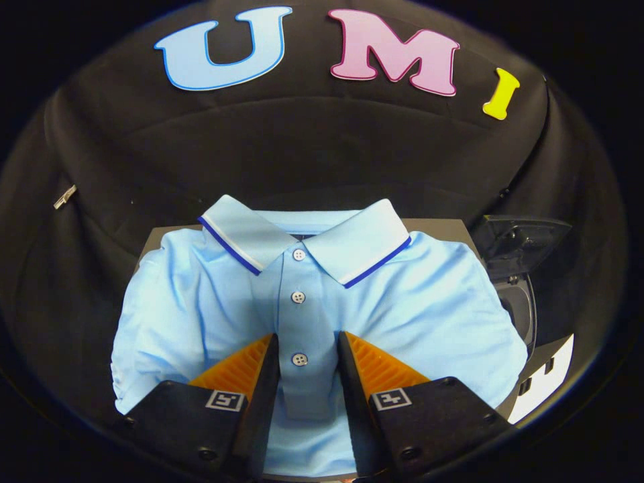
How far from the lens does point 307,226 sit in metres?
0.203

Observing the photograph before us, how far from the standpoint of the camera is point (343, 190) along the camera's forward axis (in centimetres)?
72.9

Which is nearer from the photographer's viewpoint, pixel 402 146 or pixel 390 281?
pixel 390 281

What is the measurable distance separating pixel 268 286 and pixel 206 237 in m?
0.083

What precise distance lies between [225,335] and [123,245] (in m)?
0.980

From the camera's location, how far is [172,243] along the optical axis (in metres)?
0.173

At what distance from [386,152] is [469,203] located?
529 millimetres

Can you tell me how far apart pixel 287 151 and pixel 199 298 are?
0.550 metres

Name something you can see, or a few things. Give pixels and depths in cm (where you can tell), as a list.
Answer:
- washing machine (517,282)
- folded polo shirt (306,302): 14.8 cm
- tabletop (440,225): 22.8 cm

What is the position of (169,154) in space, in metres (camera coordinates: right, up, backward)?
(-0.451, 0.309, -0.494)

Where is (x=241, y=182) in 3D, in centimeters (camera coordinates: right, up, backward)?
(-25.2, 21.9, -64.4)

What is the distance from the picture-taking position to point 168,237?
17.6cm

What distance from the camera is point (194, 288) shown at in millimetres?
155

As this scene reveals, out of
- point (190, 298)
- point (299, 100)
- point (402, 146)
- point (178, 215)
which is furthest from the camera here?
point (178, 215)

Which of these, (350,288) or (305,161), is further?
(305,161)

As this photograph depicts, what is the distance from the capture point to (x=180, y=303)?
142 millimetres

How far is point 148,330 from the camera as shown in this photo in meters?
0.115

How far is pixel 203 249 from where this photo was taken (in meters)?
0.180
